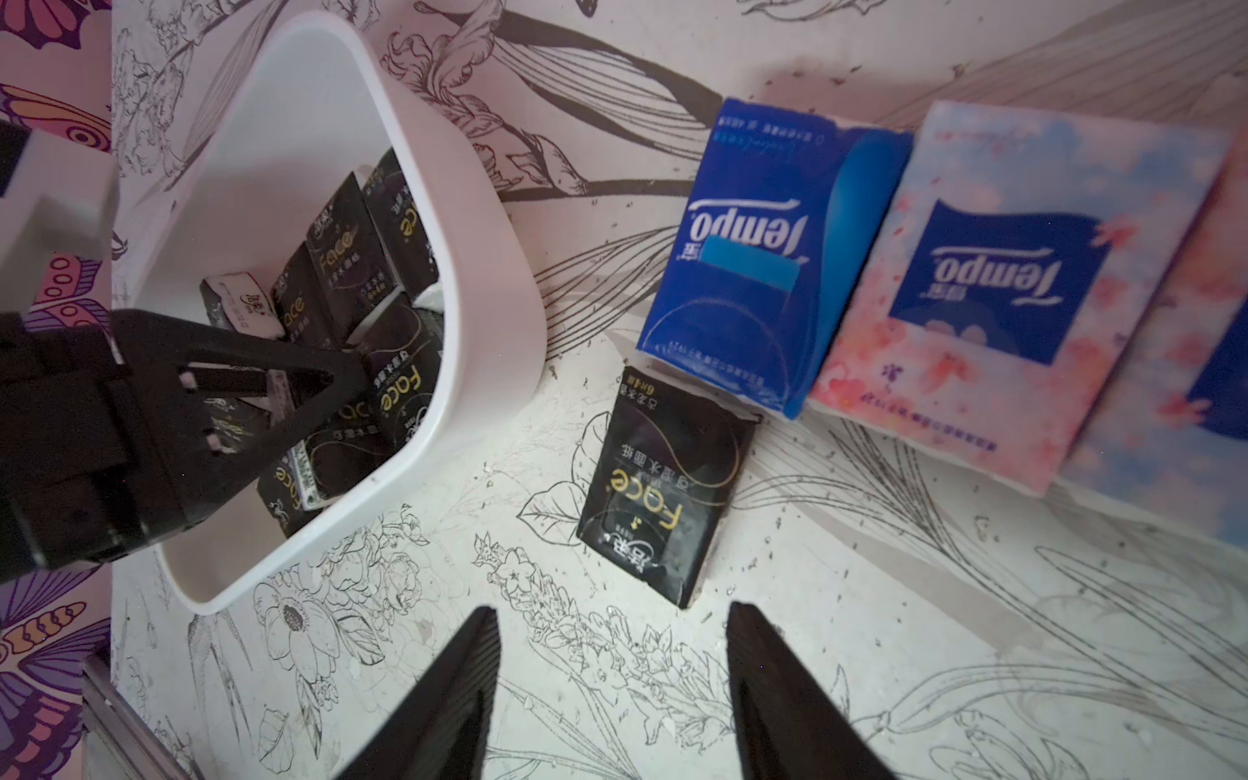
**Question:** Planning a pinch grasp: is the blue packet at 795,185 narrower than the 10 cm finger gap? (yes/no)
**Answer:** yes

